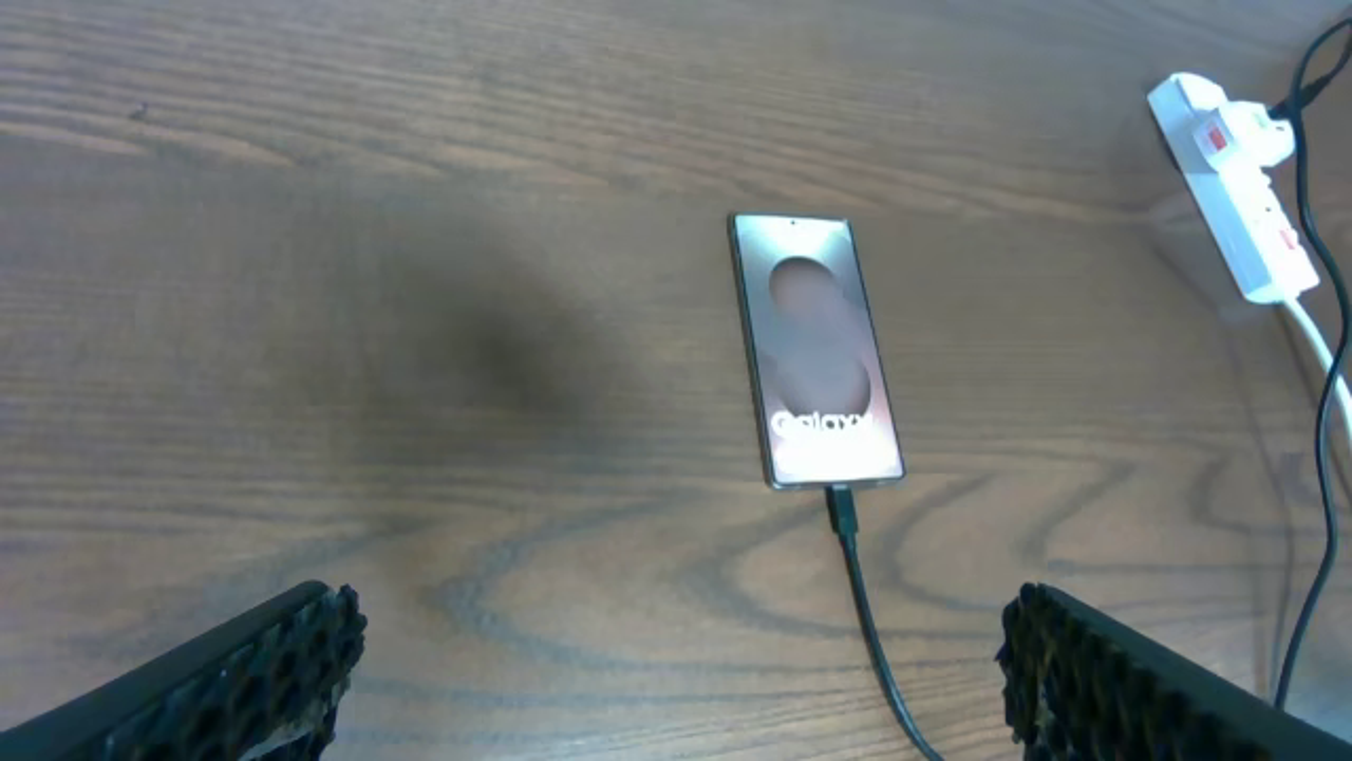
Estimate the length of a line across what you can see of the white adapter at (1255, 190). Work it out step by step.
Physical size ≈ 19.5 cm
Edge pixels: (1199, 76), (1304, 288)
Size in pixels = √((1304 - 1199)² + (288 - 76)²) = 237 px
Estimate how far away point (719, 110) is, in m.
0.43
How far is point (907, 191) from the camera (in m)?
0.46
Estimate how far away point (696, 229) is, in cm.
39.3
